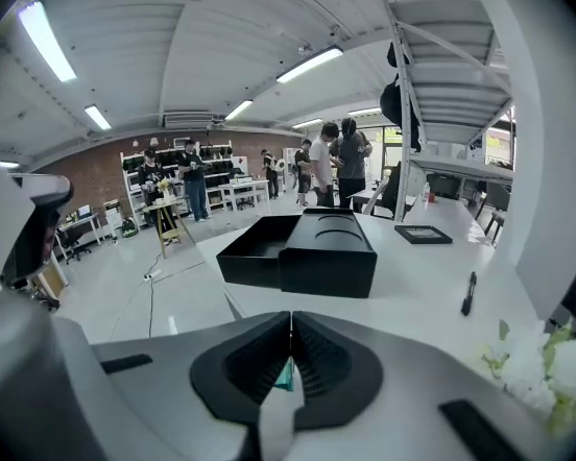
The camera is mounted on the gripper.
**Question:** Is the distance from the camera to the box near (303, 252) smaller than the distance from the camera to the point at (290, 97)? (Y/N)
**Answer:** Y

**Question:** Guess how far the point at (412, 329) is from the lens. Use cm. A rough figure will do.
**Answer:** 15 cm

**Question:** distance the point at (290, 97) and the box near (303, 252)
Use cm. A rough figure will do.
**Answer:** 468 cm

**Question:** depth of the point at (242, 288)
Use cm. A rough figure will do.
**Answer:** 26 cm

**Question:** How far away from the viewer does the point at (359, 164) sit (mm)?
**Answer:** 1855 mm

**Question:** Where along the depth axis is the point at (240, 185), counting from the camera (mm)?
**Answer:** 2527 mm

